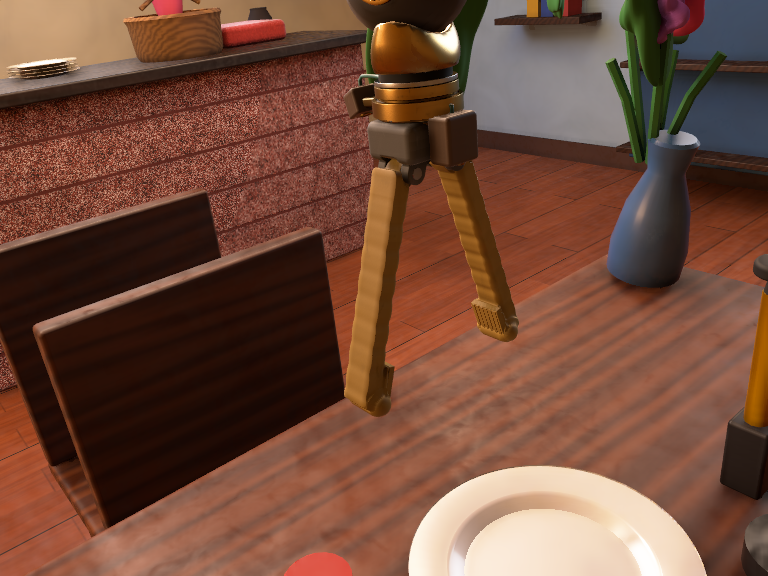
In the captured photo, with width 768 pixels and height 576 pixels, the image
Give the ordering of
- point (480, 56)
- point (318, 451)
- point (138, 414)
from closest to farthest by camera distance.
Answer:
point (318, 451), point (138, 414), point (480, 56)

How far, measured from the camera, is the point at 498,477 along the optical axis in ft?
2.365

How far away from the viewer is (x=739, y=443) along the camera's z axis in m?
0.668

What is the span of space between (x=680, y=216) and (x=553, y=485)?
0.555m

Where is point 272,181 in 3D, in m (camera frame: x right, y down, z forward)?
(-0.505, -0.483, 3.076)

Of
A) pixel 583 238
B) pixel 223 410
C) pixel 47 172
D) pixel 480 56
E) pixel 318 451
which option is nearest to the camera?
pixel 318 451

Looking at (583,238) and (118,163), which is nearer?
(118,163)

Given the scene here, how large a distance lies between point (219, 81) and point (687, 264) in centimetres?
215.0

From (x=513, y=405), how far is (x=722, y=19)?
3.054 meters

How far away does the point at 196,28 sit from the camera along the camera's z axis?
2712 millimetres

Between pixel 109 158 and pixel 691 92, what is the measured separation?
2.188m

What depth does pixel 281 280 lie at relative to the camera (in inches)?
41.79

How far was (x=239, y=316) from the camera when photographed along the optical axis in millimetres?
1029

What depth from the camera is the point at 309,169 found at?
10.463ft

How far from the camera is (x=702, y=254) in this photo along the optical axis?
305.8 cm

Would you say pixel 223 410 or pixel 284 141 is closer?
pixel 223 410

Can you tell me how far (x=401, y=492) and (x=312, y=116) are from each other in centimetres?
261.2

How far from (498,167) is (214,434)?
389.1 centimetres

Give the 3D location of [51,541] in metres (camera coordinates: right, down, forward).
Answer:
(-0.893, 0.681, 1.823)

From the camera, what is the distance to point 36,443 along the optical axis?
224.1 centimetres

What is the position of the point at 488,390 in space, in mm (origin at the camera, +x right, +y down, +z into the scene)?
(138, 136, 898)

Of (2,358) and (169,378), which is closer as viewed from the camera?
(169,378)

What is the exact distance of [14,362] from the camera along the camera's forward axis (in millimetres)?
1220
